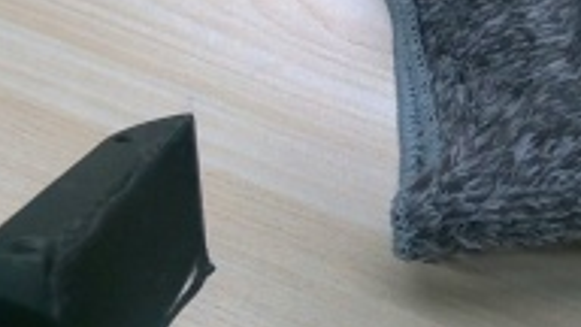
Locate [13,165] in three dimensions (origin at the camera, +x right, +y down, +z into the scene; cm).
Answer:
(-7.9, 0.0, 21.0)

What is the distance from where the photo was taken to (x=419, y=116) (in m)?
0.169

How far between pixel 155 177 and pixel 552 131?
8.8 cm

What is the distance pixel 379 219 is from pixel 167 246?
0.292ft

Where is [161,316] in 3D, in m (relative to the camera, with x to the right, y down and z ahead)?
(-0.016, 0.019, 0.089)

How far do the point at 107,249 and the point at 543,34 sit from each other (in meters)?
0.121

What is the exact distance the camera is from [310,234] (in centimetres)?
17.4

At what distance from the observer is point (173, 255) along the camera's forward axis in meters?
0.092

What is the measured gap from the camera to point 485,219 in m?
0.136

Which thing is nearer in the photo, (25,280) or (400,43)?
(25,280)

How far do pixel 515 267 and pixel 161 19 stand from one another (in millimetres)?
131

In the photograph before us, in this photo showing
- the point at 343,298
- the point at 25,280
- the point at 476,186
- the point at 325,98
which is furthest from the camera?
the point at 325,98

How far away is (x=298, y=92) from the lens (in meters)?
0.190

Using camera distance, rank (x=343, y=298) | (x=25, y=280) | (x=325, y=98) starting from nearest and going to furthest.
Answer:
(x=25, y=280), (x=343, y=298), (x=325, y=98)

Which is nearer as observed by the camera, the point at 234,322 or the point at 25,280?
the point at 25,280

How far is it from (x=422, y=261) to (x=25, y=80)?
13.7 centimetres

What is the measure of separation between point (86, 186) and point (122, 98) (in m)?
0.132

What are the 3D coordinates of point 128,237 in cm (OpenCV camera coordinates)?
(-1.8, 0.8, 8.0)

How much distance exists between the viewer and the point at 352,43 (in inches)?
7.47

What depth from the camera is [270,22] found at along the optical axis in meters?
0.201

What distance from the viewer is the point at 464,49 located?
0.540 ft

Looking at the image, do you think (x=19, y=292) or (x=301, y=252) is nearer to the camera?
(x=19, y=292)

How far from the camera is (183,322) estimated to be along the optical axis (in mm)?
177
